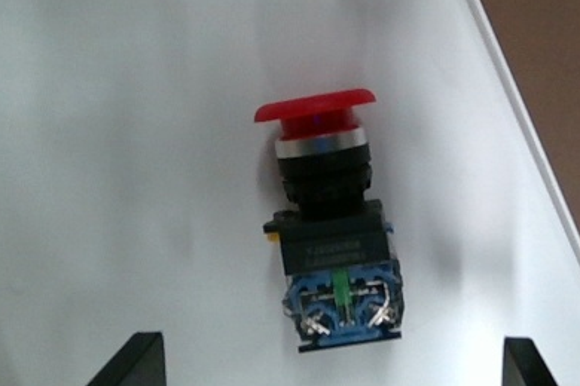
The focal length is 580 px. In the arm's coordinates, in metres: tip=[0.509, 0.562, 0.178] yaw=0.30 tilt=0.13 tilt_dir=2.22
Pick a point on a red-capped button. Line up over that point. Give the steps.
Red-capped button: pixel (329, 229)
Going straight down, the gripper lands at: (345, 328)
Error right in the picture ~ -0.005 m
Error up in the picture ~ 0.033 m
Picture right, in the arm's axes = (cos(yaw), sin(yaw)) = (cos(0.30), sin(0.30)) = (0.955, 0.296)
Picture up, in the arm's axes = (-sin(yaw), cos(yaw)) = (-0.296, 0.955)
Move = error right * picture right + error up * picture up = -0.005 * (0.955, 0.296) + 0.033 * (-0.296, 0.955) = (-0.015, 0.030) m
New position = tip + move = (0.509, 0.562) + (-0.015, 0.030) = (0.494, 0.592) m
Distance to move = sqrt((-0.015)**2 + 0.030**2) = 0.034 m
Already lined up (within 0.02 m)? 0.034 >= 0.02, so no
